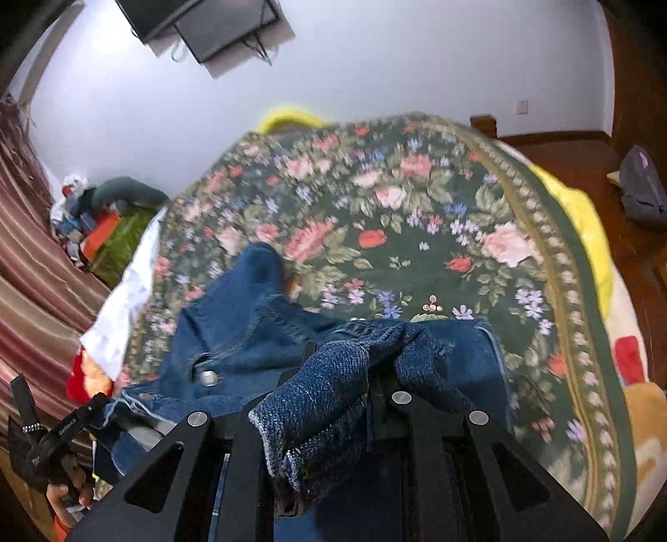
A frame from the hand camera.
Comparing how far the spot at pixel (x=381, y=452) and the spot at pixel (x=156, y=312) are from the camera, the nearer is the spot at pixel (x=381, y=452).
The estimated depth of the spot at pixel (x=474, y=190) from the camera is 247 millimeters.
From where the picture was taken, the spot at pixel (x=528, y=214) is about 204 millimeters away.
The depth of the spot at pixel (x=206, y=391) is 234 millimeters.
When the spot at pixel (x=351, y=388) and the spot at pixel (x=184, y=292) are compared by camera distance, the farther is the spot at pixel (x=184, y=292).
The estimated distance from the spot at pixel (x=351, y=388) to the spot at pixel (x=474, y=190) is 263 millimeters.
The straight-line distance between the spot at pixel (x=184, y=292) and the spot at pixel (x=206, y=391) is 236 millimeters.
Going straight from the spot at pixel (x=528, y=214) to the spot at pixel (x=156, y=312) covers 583 millimeters.
